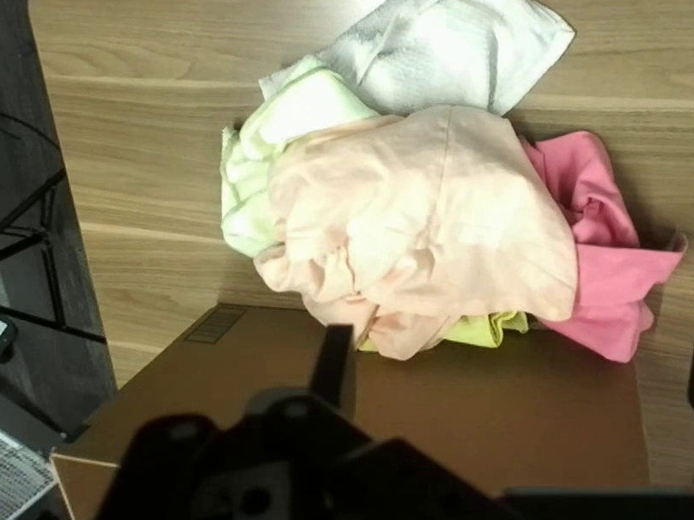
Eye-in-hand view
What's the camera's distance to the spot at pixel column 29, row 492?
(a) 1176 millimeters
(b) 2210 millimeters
b
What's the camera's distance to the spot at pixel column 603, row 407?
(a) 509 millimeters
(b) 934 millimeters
a
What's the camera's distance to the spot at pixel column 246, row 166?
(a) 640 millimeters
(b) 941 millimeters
a
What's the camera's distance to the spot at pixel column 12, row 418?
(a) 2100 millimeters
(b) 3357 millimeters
a
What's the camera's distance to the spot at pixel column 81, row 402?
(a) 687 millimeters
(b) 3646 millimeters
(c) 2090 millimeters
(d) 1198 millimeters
c
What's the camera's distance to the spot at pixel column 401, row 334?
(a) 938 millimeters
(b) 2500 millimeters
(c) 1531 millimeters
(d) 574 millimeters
d
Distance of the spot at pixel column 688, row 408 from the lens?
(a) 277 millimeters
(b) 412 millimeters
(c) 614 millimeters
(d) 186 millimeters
c
